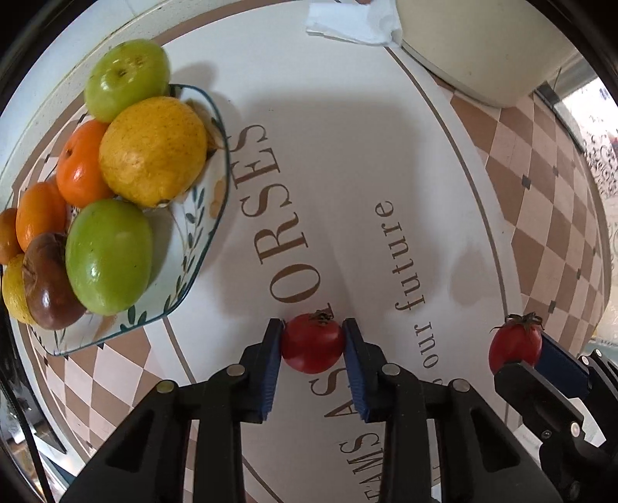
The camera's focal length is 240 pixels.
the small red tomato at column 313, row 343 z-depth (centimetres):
10.6
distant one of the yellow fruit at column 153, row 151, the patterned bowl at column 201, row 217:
patterned bowl
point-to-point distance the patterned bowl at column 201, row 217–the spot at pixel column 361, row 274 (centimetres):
9.7
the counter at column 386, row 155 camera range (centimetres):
13.6
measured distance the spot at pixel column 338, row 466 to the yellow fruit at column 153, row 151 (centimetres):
24.1
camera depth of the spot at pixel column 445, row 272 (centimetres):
13.6
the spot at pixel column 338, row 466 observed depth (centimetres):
13.6
